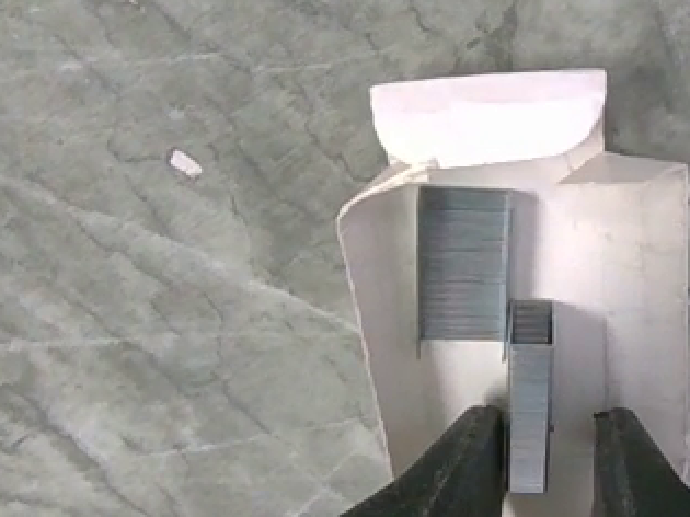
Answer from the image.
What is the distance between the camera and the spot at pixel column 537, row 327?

About 137 mm

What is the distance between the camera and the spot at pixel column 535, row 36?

About 122 mm

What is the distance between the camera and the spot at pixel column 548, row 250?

About 133 mm

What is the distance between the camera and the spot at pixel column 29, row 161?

About 145 mm

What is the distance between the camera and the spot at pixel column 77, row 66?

About 137 mm

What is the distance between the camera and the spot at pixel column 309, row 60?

About 130 mm

